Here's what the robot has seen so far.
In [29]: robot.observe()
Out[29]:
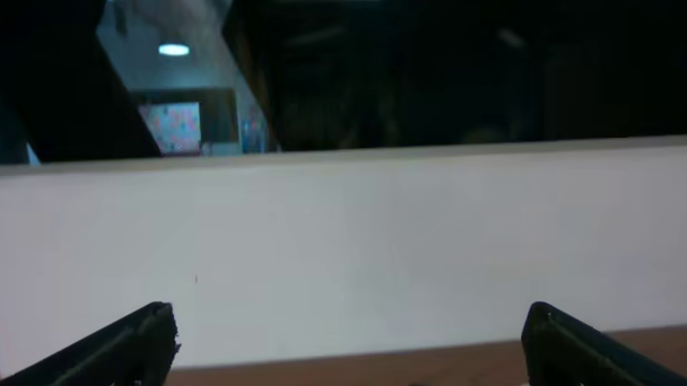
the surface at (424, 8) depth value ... 67.1 cm.
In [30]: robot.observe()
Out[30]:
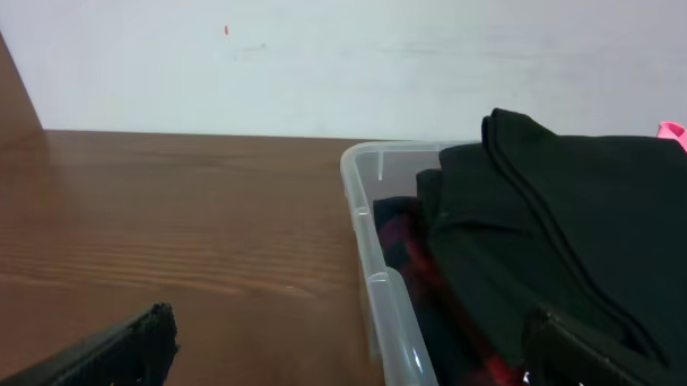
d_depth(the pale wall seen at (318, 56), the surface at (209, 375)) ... 29.5 cm.
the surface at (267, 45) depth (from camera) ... 54.8 cm.
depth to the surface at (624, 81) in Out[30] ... 56.4 cm.
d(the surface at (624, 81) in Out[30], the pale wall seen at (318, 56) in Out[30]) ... 47.5 cm.
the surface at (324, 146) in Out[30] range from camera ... 59.7 cm.
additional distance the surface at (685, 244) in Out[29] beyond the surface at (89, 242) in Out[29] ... 13.2 cm.
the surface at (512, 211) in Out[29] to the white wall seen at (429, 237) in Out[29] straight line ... 16.4 cm.
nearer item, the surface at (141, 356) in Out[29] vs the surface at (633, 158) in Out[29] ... The surface at (141, 356) in Out[29].
